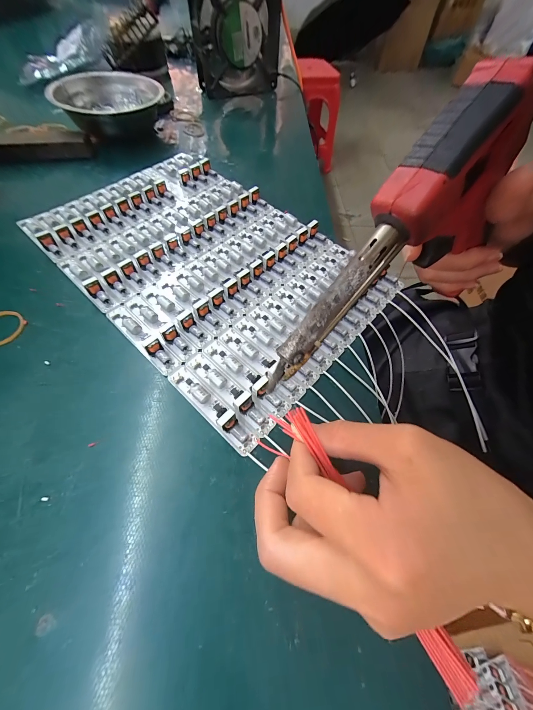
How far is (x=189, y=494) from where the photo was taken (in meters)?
0.152

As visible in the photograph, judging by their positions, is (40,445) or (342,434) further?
(40,445)

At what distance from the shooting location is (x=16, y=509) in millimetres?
147

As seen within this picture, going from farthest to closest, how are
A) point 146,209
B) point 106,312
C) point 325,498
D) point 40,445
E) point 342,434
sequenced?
1. point 146,209
2. point 106,312
3. point 40,445
4. point 342,434
5. point 325,498

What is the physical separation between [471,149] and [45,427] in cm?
26.9

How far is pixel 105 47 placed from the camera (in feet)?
1.349

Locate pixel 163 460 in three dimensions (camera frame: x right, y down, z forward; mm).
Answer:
(-61, 63, 161)

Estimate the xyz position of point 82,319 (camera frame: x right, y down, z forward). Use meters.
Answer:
(-0.142, -0.028, 0.210)

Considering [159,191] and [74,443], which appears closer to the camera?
[74,443]

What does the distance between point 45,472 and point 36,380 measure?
64mm

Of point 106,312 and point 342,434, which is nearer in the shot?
point 342,434

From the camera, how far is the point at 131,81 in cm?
36.6

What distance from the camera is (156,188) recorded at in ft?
0.920

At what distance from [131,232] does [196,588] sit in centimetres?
27.8

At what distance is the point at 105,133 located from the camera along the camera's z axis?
13.00 inches

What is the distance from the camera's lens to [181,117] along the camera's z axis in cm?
38.7

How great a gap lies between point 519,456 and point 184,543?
291 millimetres

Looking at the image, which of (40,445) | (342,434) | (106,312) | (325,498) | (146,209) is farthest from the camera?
(146,209)

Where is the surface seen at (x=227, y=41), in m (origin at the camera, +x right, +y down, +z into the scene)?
(-0.054, -0.430, 0.373)

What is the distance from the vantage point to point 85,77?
0.360 metres

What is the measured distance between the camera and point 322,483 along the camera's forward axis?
4.52 inches

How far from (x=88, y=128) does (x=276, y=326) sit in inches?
14.02
